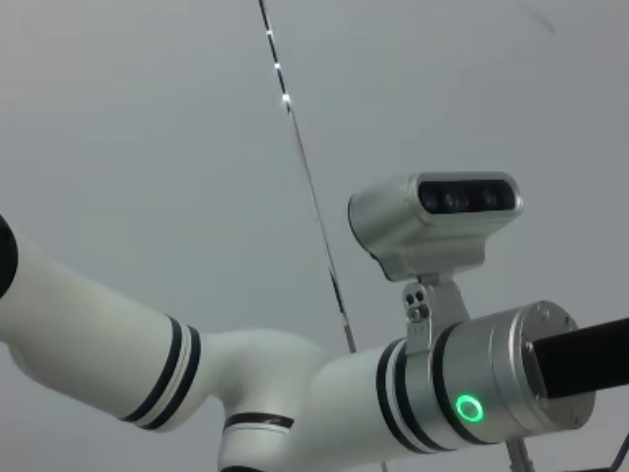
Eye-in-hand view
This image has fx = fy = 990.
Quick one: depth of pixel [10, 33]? 84 centimetres
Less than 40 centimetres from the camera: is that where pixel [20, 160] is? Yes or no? no
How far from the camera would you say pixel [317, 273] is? 86 centimetres
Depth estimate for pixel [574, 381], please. 48 centimetres
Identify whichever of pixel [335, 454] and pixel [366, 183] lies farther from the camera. pixel [366, 183]
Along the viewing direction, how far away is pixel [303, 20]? 86 centimetres
